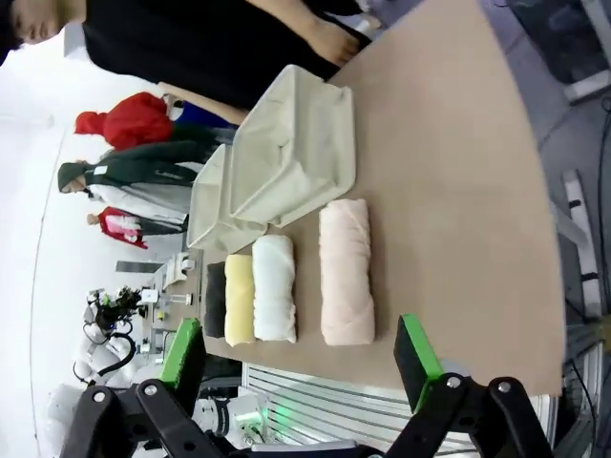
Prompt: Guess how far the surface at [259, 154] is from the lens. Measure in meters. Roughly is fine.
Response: 0.80 m

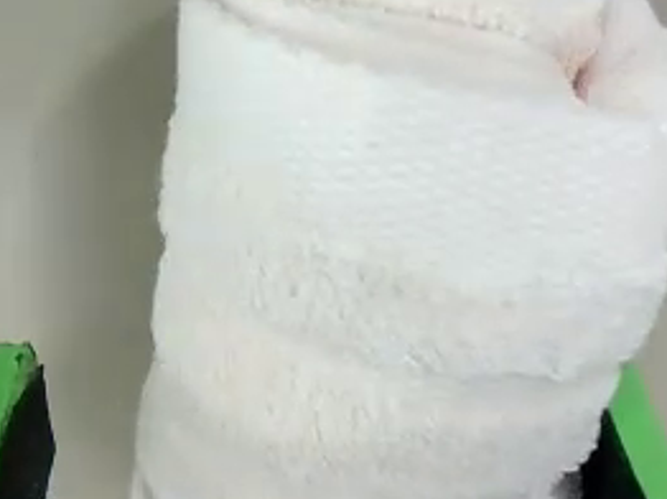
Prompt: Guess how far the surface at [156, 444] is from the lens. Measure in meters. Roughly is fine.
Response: 0.12 m

